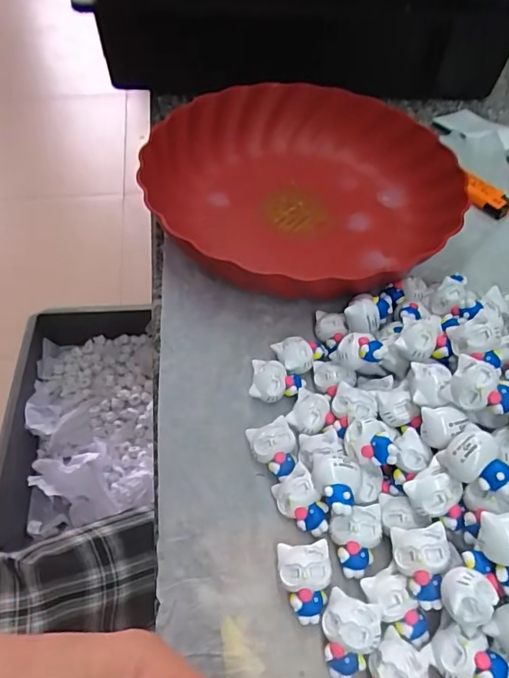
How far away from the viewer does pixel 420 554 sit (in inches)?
9.09

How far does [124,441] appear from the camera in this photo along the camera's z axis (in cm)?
99.3

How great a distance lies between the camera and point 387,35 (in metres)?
0.517

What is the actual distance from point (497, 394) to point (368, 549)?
99 millimetres

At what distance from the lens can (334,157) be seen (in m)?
0.483

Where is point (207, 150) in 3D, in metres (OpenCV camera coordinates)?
(-0.042, -0.171, 0.461)

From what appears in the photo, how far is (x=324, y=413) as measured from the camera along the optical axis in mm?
300

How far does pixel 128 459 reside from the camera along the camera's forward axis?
0.968 meters

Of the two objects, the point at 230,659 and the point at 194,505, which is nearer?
the point at 230,659

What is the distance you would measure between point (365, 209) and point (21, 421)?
2.613 ft

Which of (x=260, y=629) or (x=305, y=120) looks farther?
(x=305, y=120)

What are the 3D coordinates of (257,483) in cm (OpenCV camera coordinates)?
(0.2, 8.1, 28.7)

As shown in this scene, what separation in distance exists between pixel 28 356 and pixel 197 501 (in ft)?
2.823

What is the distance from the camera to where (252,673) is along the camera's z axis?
0.755 ft

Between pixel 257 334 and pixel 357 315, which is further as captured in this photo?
pixel 257 334

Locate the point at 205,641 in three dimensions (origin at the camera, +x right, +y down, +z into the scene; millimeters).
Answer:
(-23, 141, 237)

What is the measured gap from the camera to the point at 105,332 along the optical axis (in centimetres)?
110.6

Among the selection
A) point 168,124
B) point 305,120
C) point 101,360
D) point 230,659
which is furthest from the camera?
point 101,360

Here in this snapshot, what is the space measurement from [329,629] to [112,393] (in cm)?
87.3

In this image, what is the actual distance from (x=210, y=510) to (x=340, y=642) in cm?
9.0

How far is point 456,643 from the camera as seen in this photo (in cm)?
21.7

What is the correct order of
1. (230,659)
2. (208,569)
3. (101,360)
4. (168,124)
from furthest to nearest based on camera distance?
(101,360) → (168,124) → (208,569) → (230,659)

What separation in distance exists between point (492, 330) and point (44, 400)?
920 mm
